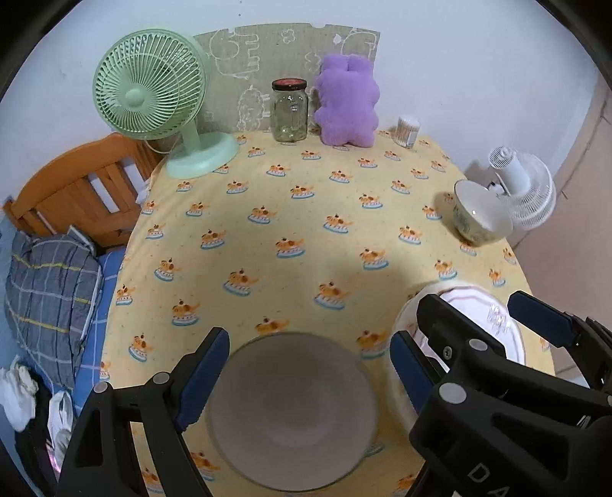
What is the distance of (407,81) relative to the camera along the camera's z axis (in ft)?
1.346

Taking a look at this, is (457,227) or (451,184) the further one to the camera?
(451,184)

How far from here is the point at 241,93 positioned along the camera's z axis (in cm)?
41.6

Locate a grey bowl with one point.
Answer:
(293, 413)

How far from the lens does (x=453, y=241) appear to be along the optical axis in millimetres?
336

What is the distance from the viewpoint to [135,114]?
0.748 feet

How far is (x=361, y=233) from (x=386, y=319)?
13.2 centimetres

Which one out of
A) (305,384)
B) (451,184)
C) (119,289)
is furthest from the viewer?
(451,184)

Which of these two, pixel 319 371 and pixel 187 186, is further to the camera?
pixel 187 186

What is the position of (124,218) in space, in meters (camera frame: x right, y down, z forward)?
(-0.635, -0.169, 0.617)

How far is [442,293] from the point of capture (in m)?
0.231

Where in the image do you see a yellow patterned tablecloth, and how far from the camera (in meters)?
[306,214], 0.351 meters

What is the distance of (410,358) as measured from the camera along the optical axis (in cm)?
8.4

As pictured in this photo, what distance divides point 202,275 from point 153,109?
10.54 inches

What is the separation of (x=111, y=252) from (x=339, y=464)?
0.945 metres

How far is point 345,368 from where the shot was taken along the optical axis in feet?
0.515

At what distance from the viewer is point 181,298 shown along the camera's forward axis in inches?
10.68

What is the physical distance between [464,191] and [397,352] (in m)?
0.363

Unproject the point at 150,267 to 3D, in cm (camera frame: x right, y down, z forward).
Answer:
(-23.3, 0.1, 29.1)
